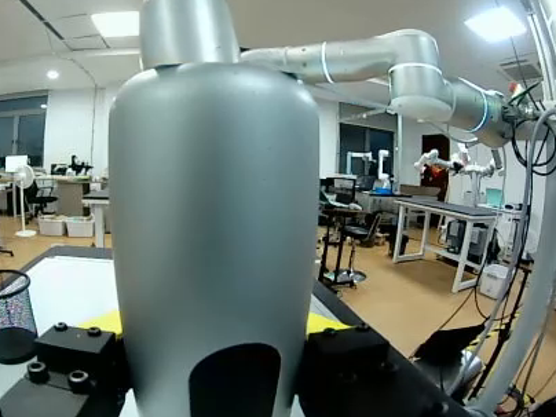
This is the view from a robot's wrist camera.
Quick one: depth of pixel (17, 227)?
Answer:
119.2 inches.
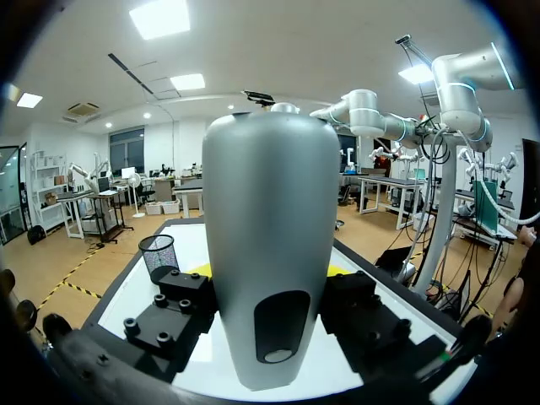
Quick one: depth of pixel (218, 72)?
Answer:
96.6 inches.
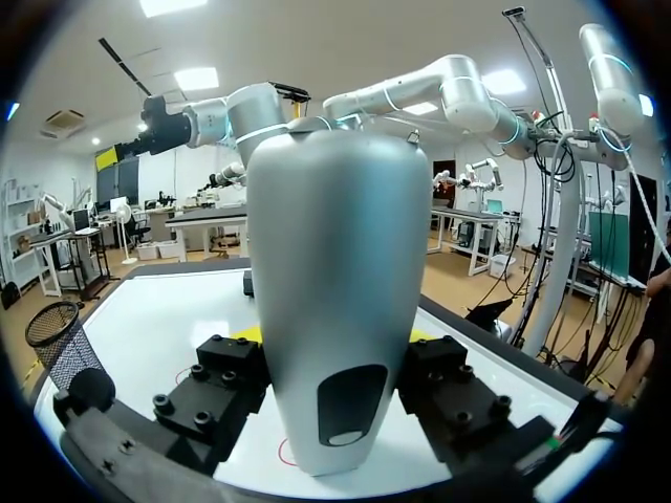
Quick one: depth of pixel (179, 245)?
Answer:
53.1 inches.
